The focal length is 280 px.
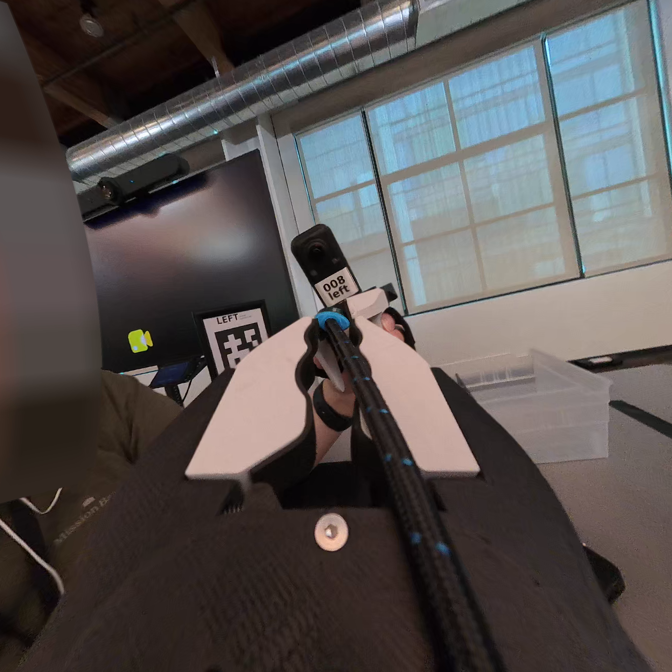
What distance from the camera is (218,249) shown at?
5.014 ft

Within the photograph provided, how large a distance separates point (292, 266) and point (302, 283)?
0.211 m

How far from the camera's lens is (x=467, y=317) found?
2725mm

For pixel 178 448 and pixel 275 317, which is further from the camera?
pixel 275 317

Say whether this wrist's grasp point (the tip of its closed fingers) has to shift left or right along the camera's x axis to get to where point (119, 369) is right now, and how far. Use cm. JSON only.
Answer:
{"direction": "left", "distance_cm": 136.6}

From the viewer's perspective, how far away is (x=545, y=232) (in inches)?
99.93

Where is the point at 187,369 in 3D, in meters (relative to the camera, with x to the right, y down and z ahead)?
(-0.867, 0.197, 1.641)

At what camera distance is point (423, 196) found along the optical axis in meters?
2.719

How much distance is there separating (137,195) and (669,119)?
389.6 cm

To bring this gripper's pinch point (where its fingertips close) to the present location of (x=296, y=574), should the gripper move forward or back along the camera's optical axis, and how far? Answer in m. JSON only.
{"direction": "back", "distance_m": 0.100}

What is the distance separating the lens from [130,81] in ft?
8.522

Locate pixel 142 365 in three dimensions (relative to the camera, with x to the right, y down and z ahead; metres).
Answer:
(-1.198, 0.181, 1.746)

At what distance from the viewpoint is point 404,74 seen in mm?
2505

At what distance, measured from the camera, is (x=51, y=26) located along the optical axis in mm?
2033

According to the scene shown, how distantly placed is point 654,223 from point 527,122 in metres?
1.355

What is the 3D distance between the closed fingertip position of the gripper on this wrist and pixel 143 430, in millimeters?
376

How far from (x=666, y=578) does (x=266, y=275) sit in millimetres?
1503

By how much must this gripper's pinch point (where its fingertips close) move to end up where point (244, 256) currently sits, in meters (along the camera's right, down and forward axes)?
(-0.488, -0.419, 1.357)

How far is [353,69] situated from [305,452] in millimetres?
2859

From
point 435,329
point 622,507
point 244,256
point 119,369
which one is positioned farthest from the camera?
point 435,329

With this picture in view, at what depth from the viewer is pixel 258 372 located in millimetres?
93

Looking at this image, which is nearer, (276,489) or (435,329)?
(276,489)

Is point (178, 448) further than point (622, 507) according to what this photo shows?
No

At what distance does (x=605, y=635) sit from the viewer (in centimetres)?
4.2

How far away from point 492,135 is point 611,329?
2016 millimetres

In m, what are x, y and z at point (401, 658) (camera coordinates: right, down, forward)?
(0.009, 0.043, 0.038)

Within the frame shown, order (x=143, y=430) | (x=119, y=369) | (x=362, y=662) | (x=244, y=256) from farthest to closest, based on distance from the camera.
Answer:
(x=119, y=369) > (x=244, y=256) > (x=143, y=430) > (x=362, y=662)
